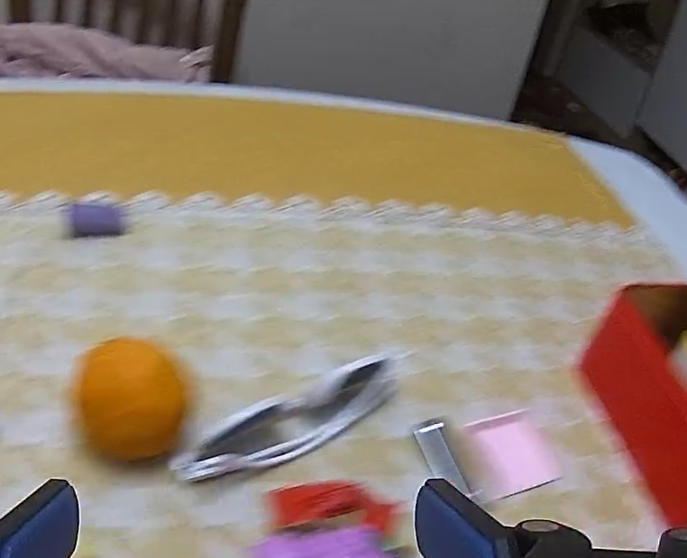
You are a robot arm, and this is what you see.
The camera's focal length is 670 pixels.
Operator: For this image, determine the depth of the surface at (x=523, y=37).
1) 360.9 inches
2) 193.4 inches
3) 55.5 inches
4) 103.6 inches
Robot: 3) 55.5 inches
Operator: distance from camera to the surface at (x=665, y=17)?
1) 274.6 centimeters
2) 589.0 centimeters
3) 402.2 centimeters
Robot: 1) 274.6 centimeters
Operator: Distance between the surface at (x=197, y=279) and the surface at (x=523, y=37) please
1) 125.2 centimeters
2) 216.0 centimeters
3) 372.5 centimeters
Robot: 1) 125.2 centimeters
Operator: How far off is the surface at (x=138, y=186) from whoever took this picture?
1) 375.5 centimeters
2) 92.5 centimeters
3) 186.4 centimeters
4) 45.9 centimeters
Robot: 4) 45.9 centimeters
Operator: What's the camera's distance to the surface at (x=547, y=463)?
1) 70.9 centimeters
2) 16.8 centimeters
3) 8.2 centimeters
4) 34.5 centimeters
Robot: 4) 34.5 centimeters
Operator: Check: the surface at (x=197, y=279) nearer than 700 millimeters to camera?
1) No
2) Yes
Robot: 2) Yes
